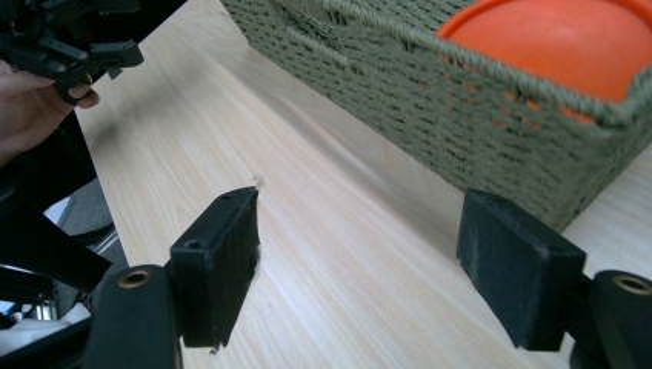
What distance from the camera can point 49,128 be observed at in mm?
411

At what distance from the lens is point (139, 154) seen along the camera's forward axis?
40.2 centimetres

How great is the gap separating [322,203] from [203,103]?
0.223 meters

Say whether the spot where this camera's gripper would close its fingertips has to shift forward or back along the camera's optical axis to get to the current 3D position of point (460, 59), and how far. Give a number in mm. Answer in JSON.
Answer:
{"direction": "forward", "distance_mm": 22}

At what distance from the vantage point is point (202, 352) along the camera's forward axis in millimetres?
250

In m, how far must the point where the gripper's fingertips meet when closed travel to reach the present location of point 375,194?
0.145

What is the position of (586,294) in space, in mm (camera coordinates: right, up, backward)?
(52, -22, -65)

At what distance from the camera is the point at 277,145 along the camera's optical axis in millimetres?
318

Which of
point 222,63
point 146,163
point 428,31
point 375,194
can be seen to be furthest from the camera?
point 222,63

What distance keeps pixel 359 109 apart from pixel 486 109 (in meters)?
0.140

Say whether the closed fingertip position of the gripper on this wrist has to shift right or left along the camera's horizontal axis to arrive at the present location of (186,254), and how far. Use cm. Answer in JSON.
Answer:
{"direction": "left", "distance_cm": 3.6}

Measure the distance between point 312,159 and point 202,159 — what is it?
13.3 centimetres

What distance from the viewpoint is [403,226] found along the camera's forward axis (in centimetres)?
23.4

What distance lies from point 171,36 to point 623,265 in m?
0.591

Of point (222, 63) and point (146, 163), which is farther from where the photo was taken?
point (222, 63)

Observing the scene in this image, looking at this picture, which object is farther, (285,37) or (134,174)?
(134,174)

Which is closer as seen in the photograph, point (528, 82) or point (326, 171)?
point (528, 82)

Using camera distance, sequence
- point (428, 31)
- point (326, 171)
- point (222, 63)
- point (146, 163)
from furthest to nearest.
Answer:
point (222, 63) > point (146, 163) > point (428, 31) > point (326, 171)

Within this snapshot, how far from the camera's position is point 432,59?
0.485 feet

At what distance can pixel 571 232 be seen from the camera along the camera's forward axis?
19.3cm

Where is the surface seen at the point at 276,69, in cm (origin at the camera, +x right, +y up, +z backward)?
(-5.5, 12.8, -37.2)

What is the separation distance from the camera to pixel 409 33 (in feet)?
0.490

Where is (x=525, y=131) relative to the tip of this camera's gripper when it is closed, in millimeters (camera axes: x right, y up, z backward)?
(72, 28, -22)

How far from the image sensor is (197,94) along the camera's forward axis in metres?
0.413

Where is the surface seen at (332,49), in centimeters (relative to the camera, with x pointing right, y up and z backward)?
(0.5, 9.6, -23.7)

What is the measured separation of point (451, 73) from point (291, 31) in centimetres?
16.7

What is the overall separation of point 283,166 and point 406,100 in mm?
141
